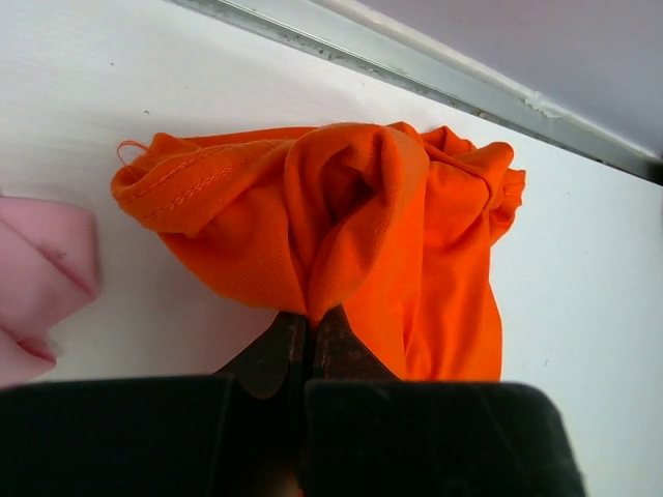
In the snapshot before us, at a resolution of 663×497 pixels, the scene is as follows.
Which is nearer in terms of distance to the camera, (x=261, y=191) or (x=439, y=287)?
(x=261, y=191)

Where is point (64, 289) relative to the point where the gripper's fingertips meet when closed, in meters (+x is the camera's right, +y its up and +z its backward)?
(-0.097, 0.003, -0.004)

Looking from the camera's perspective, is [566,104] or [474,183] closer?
[474,183]

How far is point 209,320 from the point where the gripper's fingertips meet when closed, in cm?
7.8

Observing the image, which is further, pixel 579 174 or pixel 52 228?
pixel 579 174

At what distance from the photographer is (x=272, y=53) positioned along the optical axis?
0.206 metres

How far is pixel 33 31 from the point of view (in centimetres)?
15.4

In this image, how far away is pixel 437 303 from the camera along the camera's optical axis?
0.242 metres

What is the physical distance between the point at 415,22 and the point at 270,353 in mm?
244

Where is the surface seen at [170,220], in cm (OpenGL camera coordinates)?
(-5.0, 1.0, -12.3)

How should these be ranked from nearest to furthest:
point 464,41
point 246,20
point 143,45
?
point 143,45 < point 246,20 < point 464,41

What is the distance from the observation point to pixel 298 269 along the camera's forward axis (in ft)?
0.401

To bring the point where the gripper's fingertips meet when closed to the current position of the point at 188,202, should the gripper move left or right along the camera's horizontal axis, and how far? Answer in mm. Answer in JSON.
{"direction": "left", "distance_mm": 39}

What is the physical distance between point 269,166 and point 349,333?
6.1 cm

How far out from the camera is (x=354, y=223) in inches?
4.88

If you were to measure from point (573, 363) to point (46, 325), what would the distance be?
42.9cm

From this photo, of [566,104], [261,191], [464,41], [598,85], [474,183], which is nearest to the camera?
[261,191]

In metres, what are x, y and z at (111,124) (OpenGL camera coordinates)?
(-0.095, 0.055, -0.171)

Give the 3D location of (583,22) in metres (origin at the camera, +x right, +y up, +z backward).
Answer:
(0.148, 0.138, -0.238)

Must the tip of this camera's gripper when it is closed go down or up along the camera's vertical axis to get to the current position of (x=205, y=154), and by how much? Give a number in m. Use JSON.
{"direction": "up", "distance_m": 0.048}

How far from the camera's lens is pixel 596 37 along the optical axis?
253mm

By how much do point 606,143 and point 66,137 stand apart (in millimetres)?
469

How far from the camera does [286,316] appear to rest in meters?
0.115

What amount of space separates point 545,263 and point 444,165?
0.178 metres

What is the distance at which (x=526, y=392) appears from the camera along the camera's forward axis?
3.3 cm

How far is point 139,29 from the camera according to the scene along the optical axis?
173 millimetres

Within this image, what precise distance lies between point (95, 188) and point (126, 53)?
0.196ft
